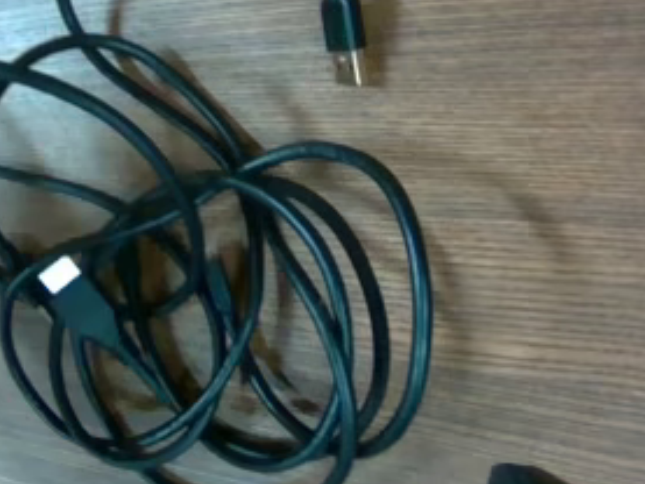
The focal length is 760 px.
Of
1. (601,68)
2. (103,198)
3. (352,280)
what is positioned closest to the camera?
(601,68)

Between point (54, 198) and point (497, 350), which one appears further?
point (54, 198)

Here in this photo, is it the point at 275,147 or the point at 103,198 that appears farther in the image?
the point at 103,198

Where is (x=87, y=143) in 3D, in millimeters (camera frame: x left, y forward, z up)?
(100, 310, 42)

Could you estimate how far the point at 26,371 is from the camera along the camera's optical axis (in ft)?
1.07

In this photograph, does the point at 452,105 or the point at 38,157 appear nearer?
the point at 452,105

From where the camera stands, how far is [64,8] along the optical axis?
299 mm

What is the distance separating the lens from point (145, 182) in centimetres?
30.3

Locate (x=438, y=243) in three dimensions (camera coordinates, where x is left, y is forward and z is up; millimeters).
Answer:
(-38, 273, 0)

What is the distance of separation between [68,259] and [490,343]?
155 millimetres

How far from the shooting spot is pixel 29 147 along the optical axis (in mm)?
319

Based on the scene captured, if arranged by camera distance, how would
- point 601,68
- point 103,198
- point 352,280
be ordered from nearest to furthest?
point 601,68 < point 352,280 < point 103,198

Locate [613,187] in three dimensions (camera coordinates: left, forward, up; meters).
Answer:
(-0.087, 0.258, 0.017)

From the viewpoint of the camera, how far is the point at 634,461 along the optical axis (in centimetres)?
26.1

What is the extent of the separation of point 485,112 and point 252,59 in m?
0.09

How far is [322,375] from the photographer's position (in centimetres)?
28.7

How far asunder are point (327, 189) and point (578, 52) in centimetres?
9.0

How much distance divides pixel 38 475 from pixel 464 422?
188 millimetres

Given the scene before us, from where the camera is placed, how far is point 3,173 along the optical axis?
1.055 ft

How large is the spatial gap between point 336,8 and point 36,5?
5.54 inches

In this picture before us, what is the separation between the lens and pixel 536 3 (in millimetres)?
260

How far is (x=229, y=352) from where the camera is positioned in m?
0.29

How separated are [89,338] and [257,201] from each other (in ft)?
0.29
